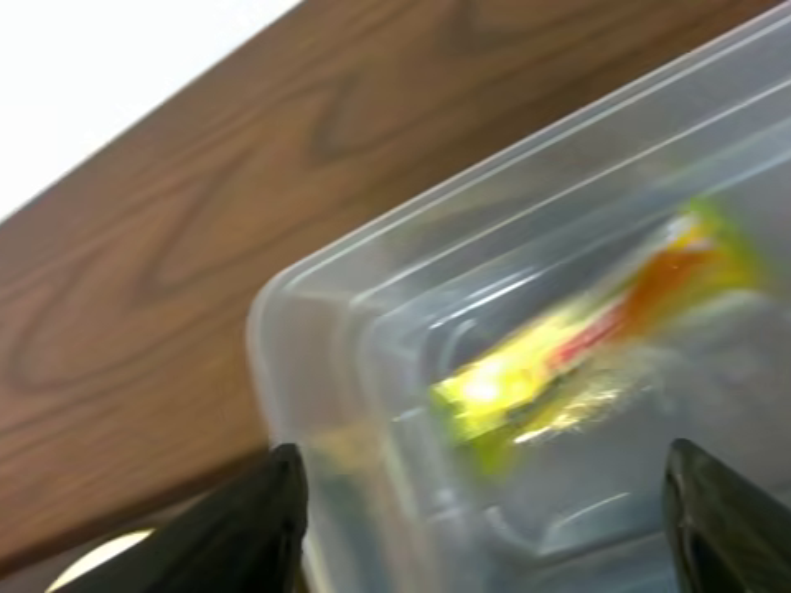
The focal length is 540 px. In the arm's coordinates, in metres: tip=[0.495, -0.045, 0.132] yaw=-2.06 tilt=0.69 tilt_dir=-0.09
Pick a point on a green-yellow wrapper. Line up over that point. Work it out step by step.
Green-yellow wrapper: pixel (594, 336)
Spot straight below the gripper: (568, 444)
Gap right in the image ≈ 0.012 m
Gap up in the image ≈ 0.039 m
Image right, in the arm's axes = (cos(yaw), sin(yaw)) = (cos(-2.06), sin(-2.06)) = (-0.470, -0.883)
Image up, in the arm's axes = (-sin(yaw), cos(yaw)) = (0.883, -0.470)
Move = gap right × image right + gap up × image up = 0.012 × (-0.470, -0.883) + 0.039 × (0.883, -0.470) = (0.029, -0.029) m
New position = tip + move = (0.495, -0.045) + (0.029, -0.029) = (0.524, -0.074) m
Distance to move = √(0.029² + (-0.029)²) = 0.041 m
Already lined up (within 0.02 m)? 0.041 ≥ 0.02, so no
